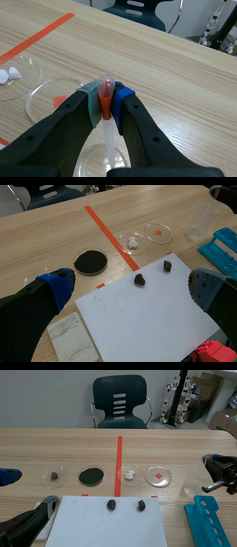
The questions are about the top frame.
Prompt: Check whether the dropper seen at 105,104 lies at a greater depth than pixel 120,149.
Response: no

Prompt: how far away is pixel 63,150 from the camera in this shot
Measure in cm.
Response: about 7.8 centimetres

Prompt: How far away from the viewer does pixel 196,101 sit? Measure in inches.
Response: about 11.6 inches

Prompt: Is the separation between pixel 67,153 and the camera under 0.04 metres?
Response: no

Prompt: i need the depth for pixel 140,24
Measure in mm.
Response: about 439 millimetres

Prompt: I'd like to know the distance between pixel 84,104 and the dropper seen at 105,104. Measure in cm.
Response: about 1.8 centimetres

